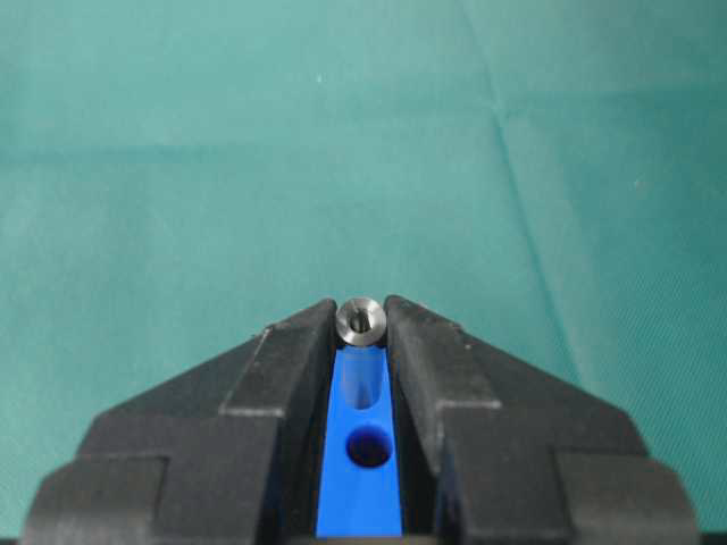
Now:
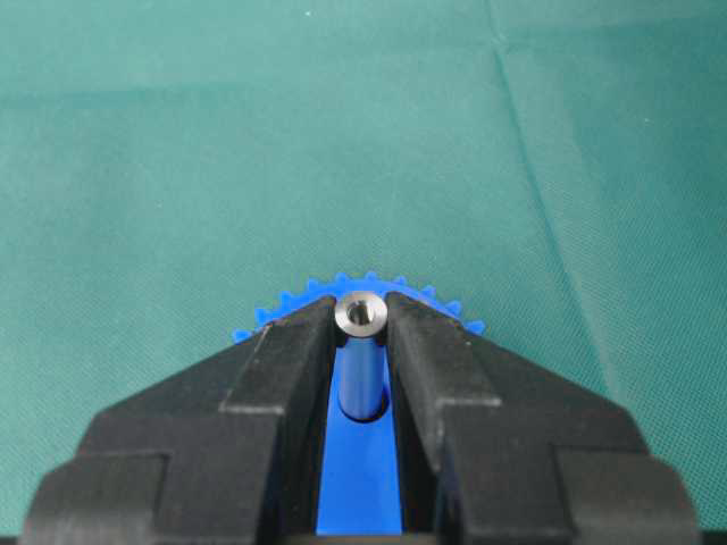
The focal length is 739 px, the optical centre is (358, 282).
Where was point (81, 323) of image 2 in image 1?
[101, 367]
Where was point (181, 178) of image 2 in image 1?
[198, 232]
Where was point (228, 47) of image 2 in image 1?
[245, 109]
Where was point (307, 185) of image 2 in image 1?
[316, 240]
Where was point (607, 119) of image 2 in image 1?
[599, 181]
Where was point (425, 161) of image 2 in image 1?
[427, 219]
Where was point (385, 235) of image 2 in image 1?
[389, 288]
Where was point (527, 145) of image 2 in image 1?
[524, 205]
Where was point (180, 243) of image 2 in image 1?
[196, 293]
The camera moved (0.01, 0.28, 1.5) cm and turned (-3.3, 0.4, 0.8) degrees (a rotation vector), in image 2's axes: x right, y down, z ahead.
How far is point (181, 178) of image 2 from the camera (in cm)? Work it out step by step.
Same point in image 1: (198, 232)
Lens distortion: small
Corrected for the turn = (198, 232) rotated by (3.3, -0.4, -0.8) degrees = (191, 191)
Disparity in y = 191 - 178 = 13 px
Pixels from centre = 191 - 282 = -91 px
Depth = (focal length × move down - pixels from centre × move ahead) / disparity = (739 × 0.28 - (-91) × 1.5) / 13 = (206.92 - (-136.5)) / 13 = 343.42 / 13 = 26.4 cm
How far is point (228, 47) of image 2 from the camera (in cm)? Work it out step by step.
Same point in image 1: (245, 109)
Lens distortion: small
Corrected for the turn = (245, 109) rotated by (3.3, -0.4, -0.8) degrees = (235, 65)
Disparity in y = 65 - 47 = 18 px
Pixels from centre = 65 - 282 = -217 px
Depth = (focal length × move down - pixels from centre × move ahead) / disparity = (739 × 0.28 - (-217) × 1.5) / 18 = (206.92 - (-325.5)) / 18 = 532.42 / 18 = 29.6 cm
